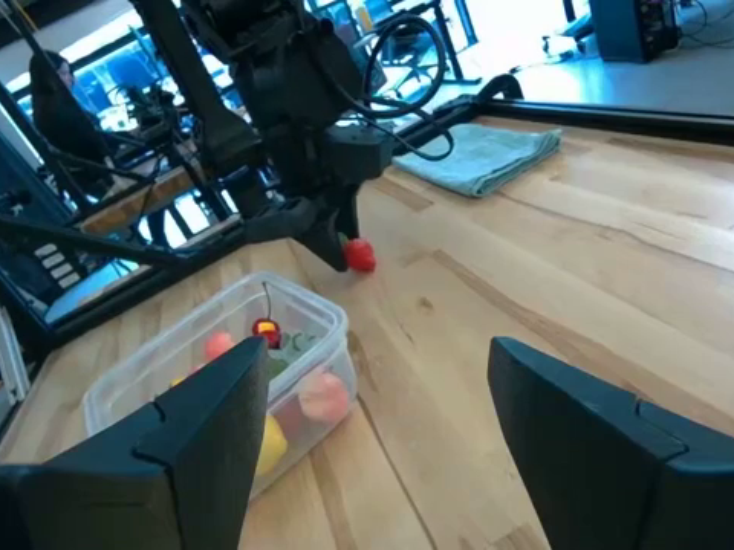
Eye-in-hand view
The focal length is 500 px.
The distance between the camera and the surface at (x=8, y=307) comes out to 0.66 m.
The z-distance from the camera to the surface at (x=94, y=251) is 0.67 m.
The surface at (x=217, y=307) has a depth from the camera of 0.39 m.
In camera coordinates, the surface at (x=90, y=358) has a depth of 0.61 m.
